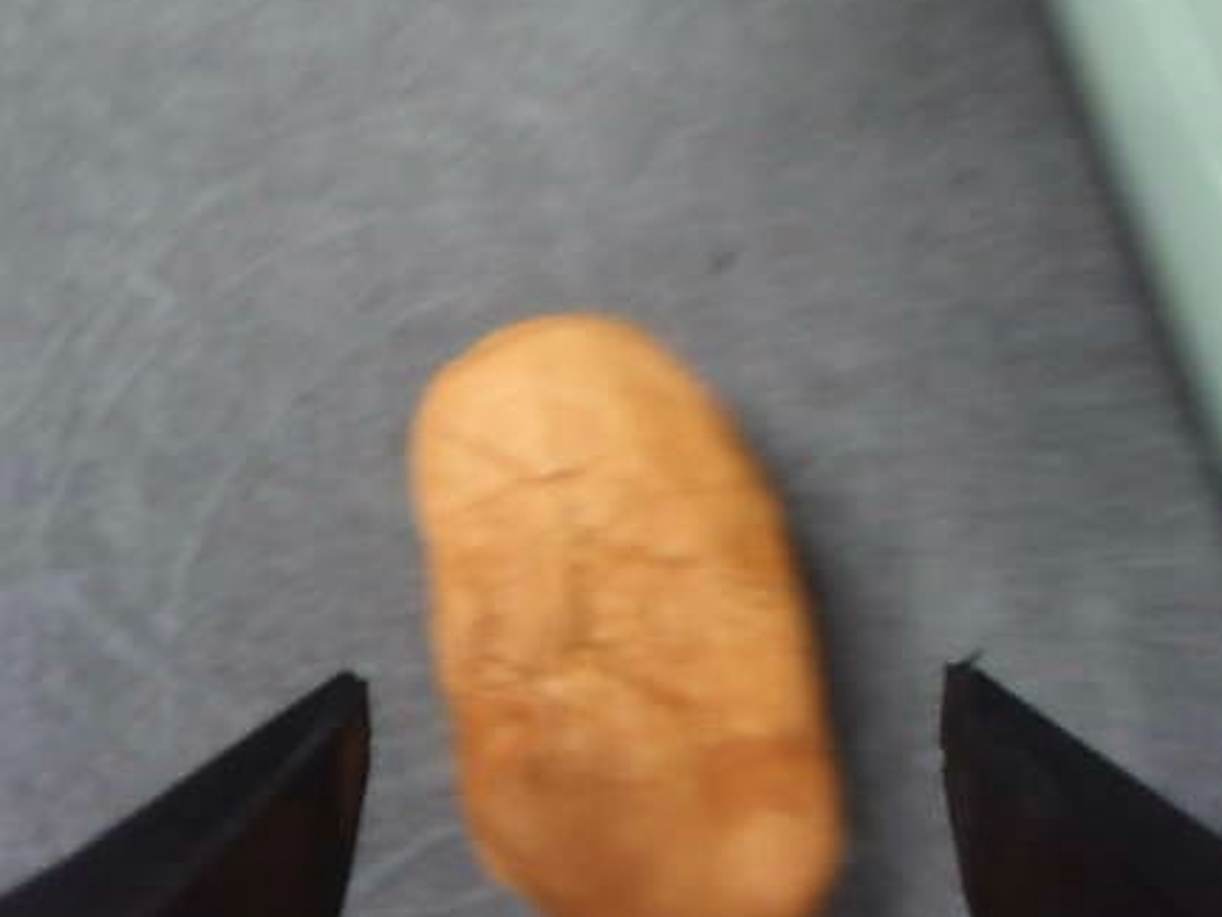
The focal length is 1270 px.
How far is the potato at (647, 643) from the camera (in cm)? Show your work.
Real size ≈ 5.0 cm
Edges: (443, 683), (807, 613)
Size in pixels = √((807 - 443)² + (683 - 613)²) = 371 px
Depth = focal length · real size / size in pixels = 1270 · 5.0 / 371 = 17.1 cm
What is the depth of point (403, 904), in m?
0.194
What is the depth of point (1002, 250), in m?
0.239
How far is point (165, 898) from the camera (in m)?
0.082
